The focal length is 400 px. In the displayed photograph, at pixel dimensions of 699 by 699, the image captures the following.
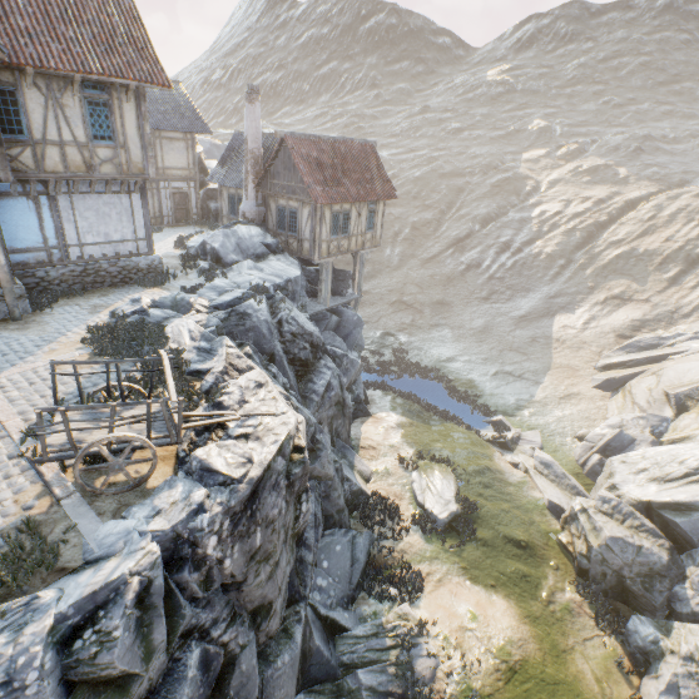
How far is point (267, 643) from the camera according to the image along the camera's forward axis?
8.47 metres

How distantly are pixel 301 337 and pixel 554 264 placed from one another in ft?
110

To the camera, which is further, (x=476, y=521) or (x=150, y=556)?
(x=476, y=521)

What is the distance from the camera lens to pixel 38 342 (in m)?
11.0

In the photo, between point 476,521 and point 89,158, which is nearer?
point 89,158

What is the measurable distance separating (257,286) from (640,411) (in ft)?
75.7

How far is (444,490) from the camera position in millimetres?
17754

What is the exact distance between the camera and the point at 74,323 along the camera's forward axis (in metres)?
12.3

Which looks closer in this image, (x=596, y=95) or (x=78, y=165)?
(x=78, y=165)

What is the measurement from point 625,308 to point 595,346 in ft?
18.4

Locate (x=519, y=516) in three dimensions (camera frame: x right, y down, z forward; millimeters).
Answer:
(7411, 7301, 17957)

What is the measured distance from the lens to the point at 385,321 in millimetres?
37498

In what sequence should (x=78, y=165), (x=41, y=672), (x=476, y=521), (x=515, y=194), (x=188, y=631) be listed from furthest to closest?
(x=515, y=194), (x=476, y=521), (x=78, y=165), (x=188, y=631), (x=41, y=672)

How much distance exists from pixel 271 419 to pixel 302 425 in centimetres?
121

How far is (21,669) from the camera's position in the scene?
4390 millimetres

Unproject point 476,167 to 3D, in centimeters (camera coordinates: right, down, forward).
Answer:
(1847, -2670, 5829)

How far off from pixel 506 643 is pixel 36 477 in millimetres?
13086

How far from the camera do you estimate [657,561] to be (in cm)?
1433

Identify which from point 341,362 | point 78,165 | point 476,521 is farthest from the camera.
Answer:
point 341,362

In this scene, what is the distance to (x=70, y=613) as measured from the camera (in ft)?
16.2

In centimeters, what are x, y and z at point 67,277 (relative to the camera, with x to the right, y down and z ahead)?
(-1025, -263, 1422)

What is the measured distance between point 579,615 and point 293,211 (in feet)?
68.8

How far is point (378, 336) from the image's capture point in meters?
35.7
